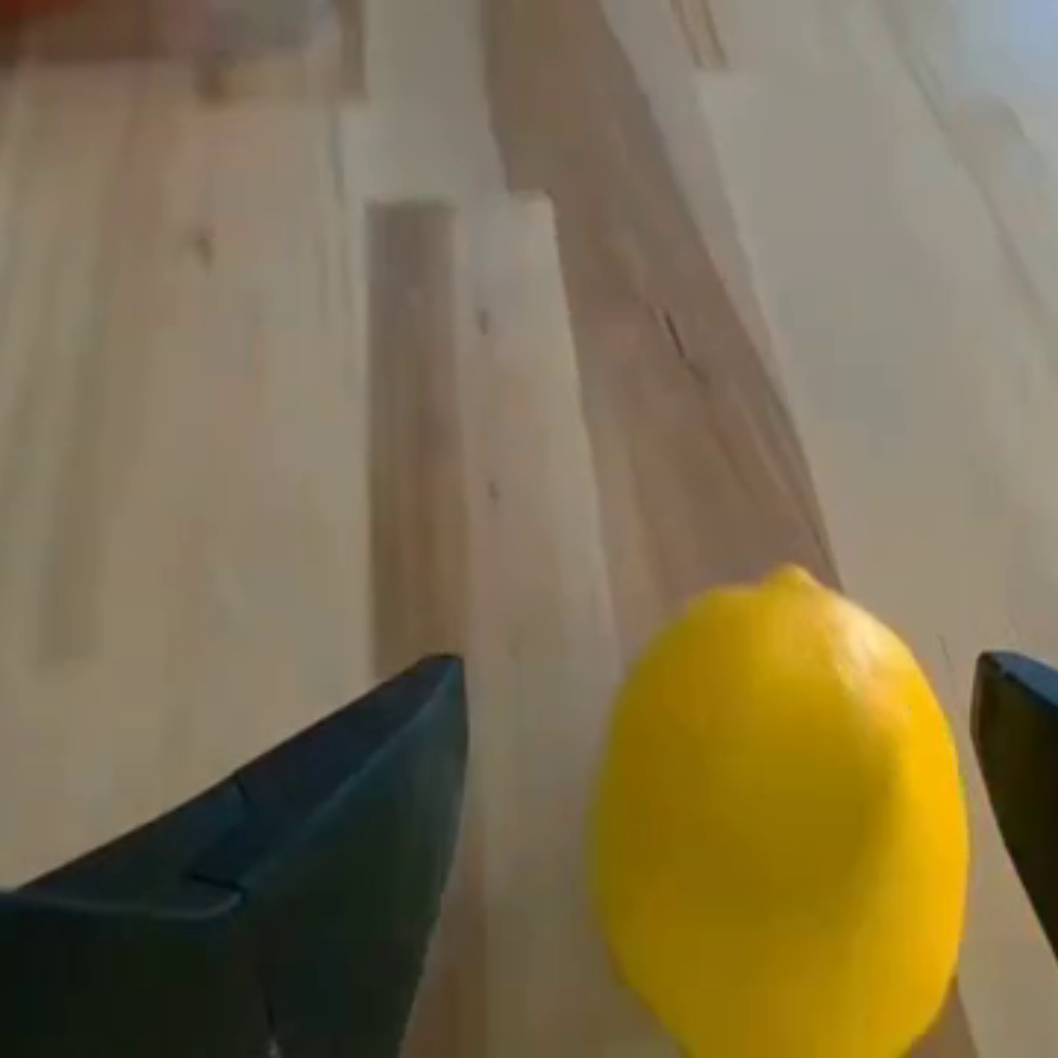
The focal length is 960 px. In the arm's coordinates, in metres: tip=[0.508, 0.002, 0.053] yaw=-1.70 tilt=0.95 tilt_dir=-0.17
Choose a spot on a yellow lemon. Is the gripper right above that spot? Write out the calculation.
Yellow lemon: at (783, 809)
Spot straight below the gripper: (725, 732)
Offset right in the picture ≈ 0.006 m
Offset up in the picture ≈ -0.010 m
Picture right, in the arm's axes = (cos(yaw), sin(yaw)) = (cos(-1.70), sin(-1.70)) = (-0.129, -0.992)
Picture up, in the arm's axes = (-sin(yaw), cos(yaw)) = (0.992, -0.129)
Move = offset right * picture right + offset up * picture up = 0.006 * (-0.129, -0.992) + (-0.010) * (0.992, -0.129) = (-0.011, -0.005) m
New position = tip + move = (0.508, 0.002) + (-0.011, -0.005) = (0.497, -0.003) m
Distance to move = sqrt((-0.011)^2 + (-0.005)^2) = 0.012 m
Lined up (within 0.02 m)? 0.012 < 0.02, so yes
